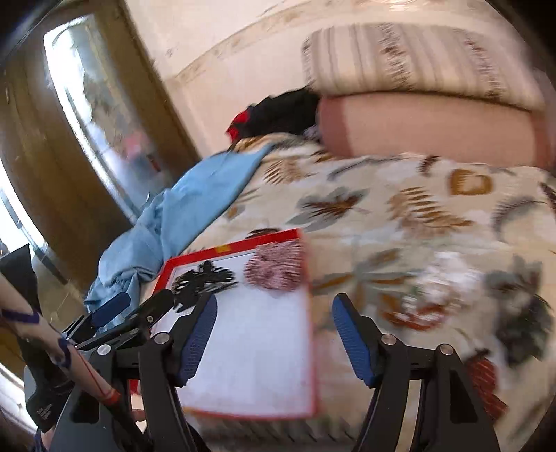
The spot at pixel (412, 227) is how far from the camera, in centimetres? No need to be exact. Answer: 29cm.
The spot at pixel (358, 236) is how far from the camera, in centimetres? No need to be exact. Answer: 31cm.
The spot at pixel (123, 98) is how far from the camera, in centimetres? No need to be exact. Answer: 72cm.
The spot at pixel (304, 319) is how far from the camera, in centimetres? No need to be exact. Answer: 24cm.
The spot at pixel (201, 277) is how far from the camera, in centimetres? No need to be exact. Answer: 31cm.
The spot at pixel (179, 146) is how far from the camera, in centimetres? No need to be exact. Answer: 109cm.
